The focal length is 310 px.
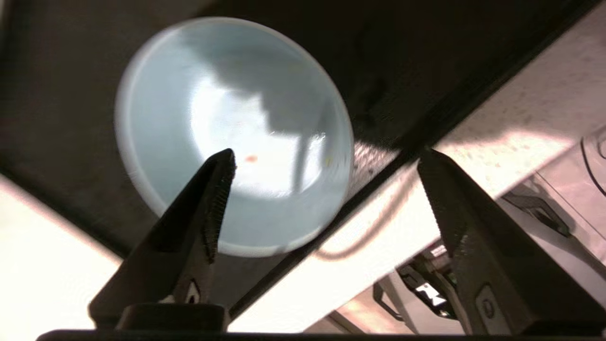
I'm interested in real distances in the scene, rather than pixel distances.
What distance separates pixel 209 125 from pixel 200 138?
0.035 feet

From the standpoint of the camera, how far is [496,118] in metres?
0.16

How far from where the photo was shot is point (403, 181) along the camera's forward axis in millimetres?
188

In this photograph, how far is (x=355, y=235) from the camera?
0.21 meters

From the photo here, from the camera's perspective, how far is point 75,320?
1.049ft

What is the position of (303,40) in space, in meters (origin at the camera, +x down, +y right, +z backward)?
(-0.072, -0.001, -0.166)

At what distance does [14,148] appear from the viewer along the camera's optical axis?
23.5cm

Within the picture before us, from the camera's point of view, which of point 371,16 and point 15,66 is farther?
point 15,66

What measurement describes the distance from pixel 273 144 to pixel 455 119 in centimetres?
10.7

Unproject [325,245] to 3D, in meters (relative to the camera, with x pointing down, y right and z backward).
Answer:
(0.052, 0.015, -0.218)

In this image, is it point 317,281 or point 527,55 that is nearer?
point 527,55

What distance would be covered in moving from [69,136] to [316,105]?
0.18 meters

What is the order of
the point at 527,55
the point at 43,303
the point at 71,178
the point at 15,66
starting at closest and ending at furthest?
the point at 527,55
the point at 15,66
the point at 71,178
the point at 43,303

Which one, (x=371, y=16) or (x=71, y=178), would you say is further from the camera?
(x=71, y=178)

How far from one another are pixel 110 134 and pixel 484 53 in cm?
23.7

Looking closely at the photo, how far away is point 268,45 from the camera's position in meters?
0.16

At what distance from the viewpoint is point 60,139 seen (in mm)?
222

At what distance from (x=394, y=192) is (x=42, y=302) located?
0.38 meters

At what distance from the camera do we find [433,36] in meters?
0.15

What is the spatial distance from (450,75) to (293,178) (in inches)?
4.28

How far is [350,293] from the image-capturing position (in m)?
0.23

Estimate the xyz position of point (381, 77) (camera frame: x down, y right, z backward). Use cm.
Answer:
(-5.2, 4.2, -16.7)

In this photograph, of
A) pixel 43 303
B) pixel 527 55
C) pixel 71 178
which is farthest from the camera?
pixel 43 303
